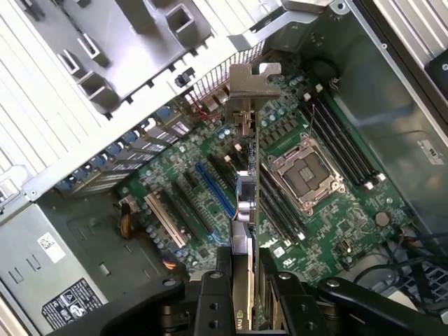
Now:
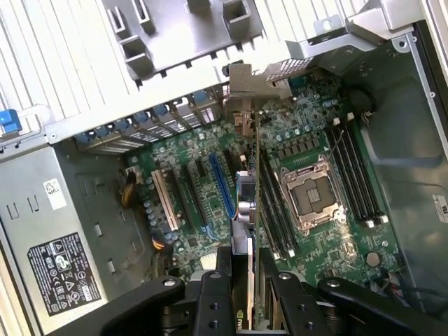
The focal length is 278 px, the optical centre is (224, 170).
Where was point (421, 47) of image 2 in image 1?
[359, 3]
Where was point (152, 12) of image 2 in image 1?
[101, 45]
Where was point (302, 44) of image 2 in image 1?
[246, 34]
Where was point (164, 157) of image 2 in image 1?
[152, 179]
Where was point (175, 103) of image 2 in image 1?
[143, 127]
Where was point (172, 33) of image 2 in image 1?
[126, 59]
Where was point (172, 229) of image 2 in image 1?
[180, 246]
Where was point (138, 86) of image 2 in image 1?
[109, 119]
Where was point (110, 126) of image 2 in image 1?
[87, 166]
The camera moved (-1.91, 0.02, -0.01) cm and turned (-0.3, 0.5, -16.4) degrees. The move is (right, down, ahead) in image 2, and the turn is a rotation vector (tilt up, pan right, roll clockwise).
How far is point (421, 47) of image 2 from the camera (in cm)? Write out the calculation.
In image 1: (359, 3)
Lens distortion: small
Without the rotation = (359, 3) rotated by (0.3, -0.5, 16.4) degrees = (398, 46)
Shift in x = 398 − 421 = -23 px
Pixels from centre = 398 − 224 = 174 px
Depth = (focal length × move right − pixels from centre × move ahead) ÷ shift = (278 × (-1.91) − 174 × (-0.01)) ÷ (-23) = (-530.98 − (-1.74)) ÷ (-23) = -529.24 ÷ (-23) = 23.0 cm
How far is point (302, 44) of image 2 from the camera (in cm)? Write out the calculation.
In image 1: (246, 34)
Lens distortion: small
Without the rotation = (246, 34) rotated by (0.3, -0.5, 16.4) degrees = (281, 44)
Shift in x = 281 − 302 = -21 px
Pixels from centre = 281 − 224 = 57 px
Depth = (focal length × move right − pixels from centre × move ahead) ÷ shift = (278 × (-1.91) − 57 × (-0.01)) ÷ (-21) = (-530.98 − (-0.57)) ÷ (-21) = -530.41 ÷ (-21) = 25.3 cm
